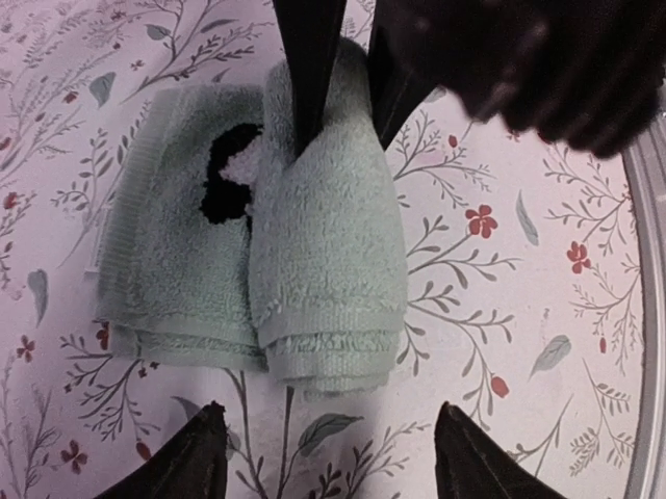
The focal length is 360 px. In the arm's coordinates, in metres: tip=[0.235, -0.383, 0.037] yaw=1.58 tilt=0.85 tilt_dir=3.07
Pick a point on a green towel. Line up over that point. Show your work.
Green towel: at (327, 274)
Going straight down, the gripper lands at: (324, 414)
Error right in the image ≈ -0.003 m
Error up in the image ≈ 0.041 m
Image right, in the arm's axes = (cos(yaw), sin(yaw)) = (cos(1.58), sin(1.58)) = (-0.009, 1.000)
Image up, in the arm's axes = (-sin(yaw), cos(yaw)) = (-1.000, -0.009)
Move = error right × image right + error up × image up = -0.003 × (-0.009, 1.000) + 0.041 × (-1.000, -0.009) = (-0.041, -0.003) m
Target = tip + move = (0.235, -0.383) + (-0.041, -0.003) = (0.194, -0.386) m
Distance to move = √((-0.041)² + (-0.003)²) = 0.041 m
Lined up to begin with (within 0.02 m)? 0.041 ≥ 0.02, so no
